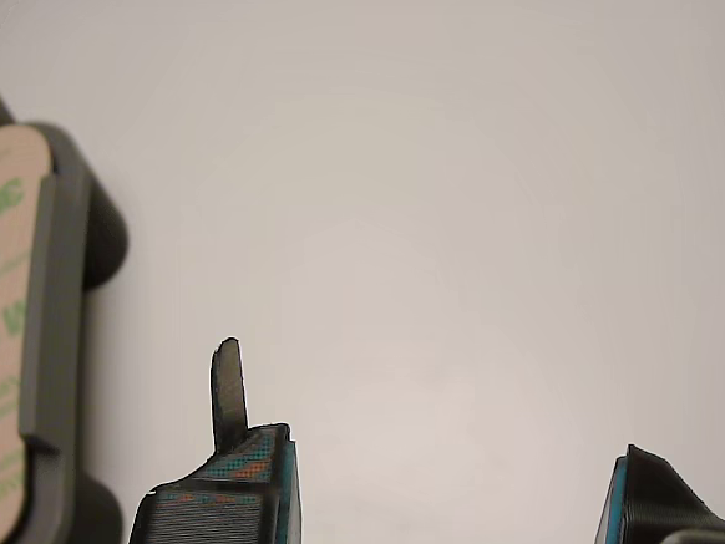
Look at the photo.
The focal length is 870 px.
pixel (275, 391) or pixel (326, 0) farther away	pixel (326, 0)
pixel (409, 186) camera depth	12.1 in
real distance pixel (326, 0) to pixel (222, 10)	1.8 in
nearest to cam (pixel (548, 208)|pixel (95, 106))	pixel (548, 208)
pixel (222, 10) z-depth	14.1 in
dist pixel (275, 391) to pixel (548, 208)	4.4 in
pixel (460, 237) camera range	11.6 in
